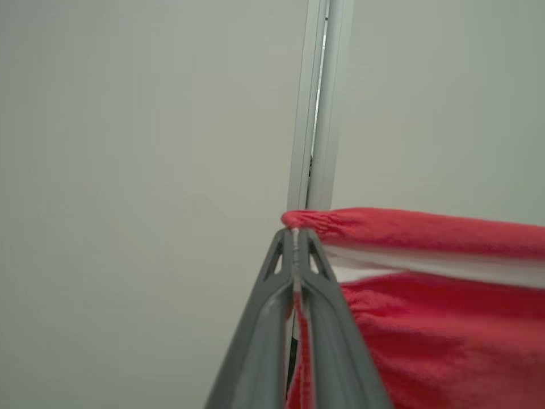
camera range to the vertical metal post located at 328,115 (m) = 0.422
the point at 151,214 depth estimate (m) = 0.379
the point at 81,125 camera depth (m) = 0.352
the point at 405,141 to the point at 112,353 depth separation (m) = 0.068
camera range to the point at 229,211 (m) = 0.402
the point at 238,305 z-depth (m) = 0.419
